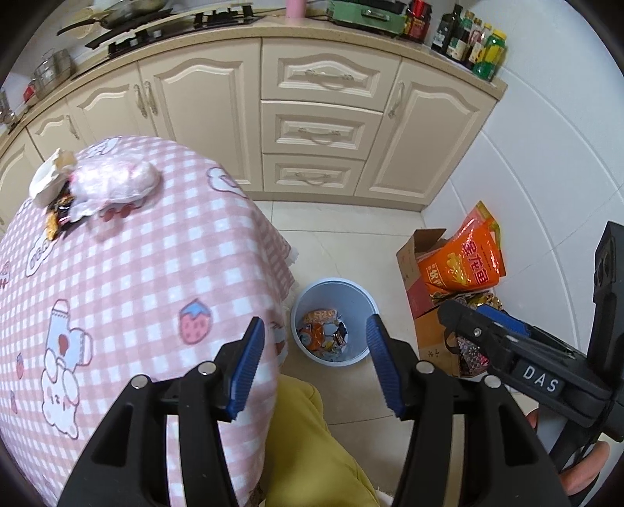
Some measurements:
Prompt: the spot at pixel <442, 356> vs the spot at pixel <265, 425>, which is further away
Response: The spot at pixel <442, 356>.

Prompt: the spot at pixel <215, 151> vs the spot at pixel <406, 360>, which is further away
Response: The spot at pixel <215, 151>.

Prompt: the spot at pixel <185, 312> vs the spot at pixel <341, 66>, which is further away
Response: The spot at pixel <341, 66>.

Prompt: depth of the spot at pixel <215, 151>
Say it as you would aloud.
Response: Seventy-nine centimetres.

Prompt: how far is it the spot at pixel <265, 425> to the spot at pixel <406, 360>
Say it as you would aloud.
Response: Eleven centimetres.

